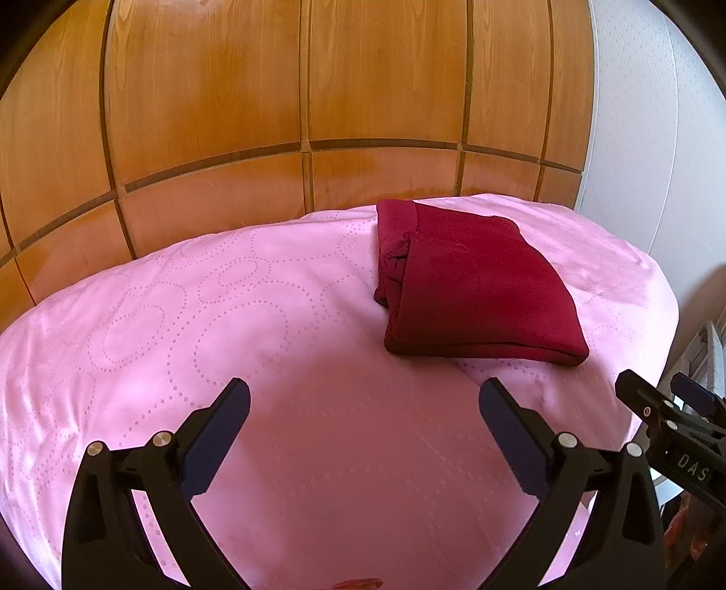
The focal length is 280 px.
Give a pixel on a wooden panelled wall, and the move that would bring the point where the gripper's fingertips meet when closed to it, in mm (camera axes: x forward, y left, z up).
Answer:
(318, 91), offset (287, 81, 447)

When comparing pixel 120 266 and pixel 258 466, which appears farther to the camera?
pixel 120 266

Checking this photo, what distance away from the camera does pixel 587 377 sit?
20.7cm

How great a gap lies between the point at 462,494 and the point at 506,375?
11.3 cm

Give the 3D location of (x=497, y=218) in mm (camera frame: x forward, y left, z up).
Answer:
(407, -223, 145)

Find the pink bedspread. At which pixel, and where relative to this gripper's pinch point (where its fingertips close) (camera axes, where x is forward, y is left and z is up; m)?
[191,327], offset (0.135, 0.184, 0.012)

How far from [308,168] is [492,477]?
0.570 m

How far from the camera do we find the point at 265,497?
0.139 metres

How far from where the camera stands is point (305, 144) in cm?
47.8

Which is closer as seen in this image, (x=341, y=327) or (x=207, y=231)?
(x=341, y=327)

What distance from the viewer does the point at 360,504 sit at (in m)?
0.139

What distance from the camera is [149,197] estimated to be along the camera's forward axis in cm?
40.0

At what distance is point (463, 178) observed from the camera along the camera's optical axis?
2.209 feet

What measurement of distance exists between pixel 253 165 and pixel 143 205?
9.45 inches

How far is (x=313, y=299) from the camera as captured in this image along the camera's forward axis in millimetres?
303

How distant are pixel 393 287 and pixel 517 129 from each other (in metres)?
0.786

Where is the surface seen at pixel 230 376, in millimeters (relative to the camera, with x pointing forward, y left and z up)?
(218, 112, -60)

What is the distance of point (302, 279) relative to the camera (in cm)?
33.4

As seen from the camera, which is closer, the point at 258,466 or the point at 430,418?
the point at 258,466
